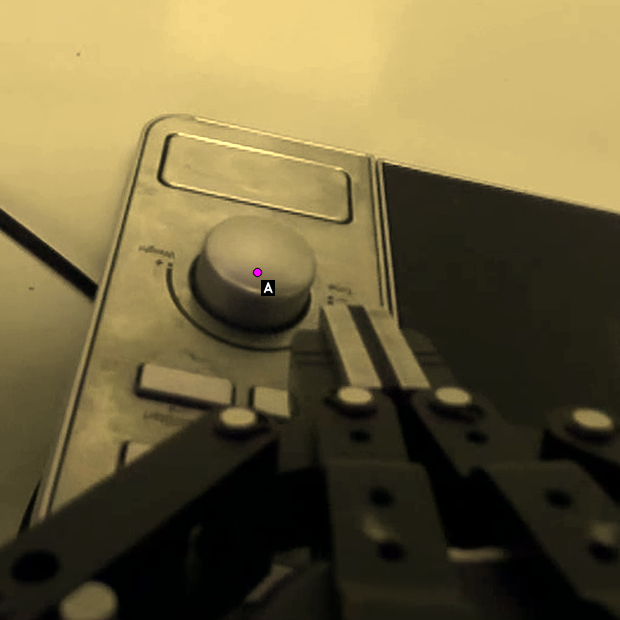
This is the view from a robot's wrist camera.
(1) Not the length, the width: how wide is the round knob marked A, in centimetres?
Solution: The width of the round knob marked A is 3.1 cm.
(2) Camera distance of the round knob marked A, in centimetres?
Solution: The depth of the round knob marked A is 20.8 cm.
